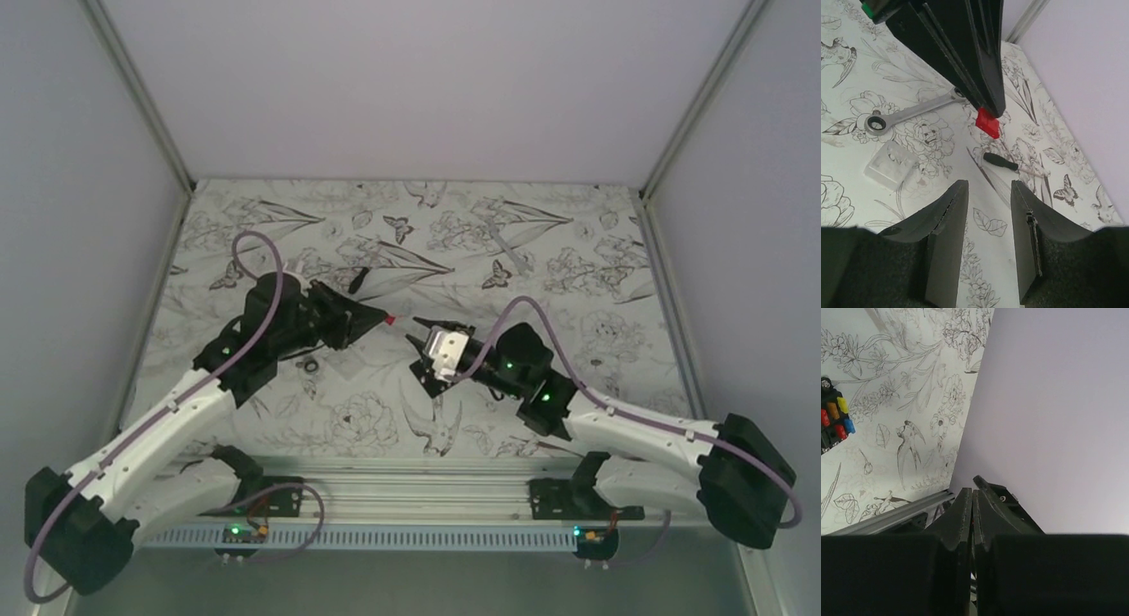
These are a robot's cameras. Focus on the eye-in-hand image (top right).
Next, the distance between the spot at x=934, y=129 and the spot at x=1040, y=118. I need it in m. approx. 0.328 meters
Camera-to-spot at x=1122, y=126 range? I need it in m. approx. 0.608 meters
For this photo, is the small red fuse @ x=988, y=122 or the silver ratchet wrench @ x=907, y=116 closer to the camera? the small red fuse
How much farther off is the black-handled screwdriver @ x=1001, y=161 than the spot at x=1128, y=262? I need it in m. approx. 0.450 meters
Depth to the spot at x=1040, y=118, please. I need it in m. approx. 0.663 meters
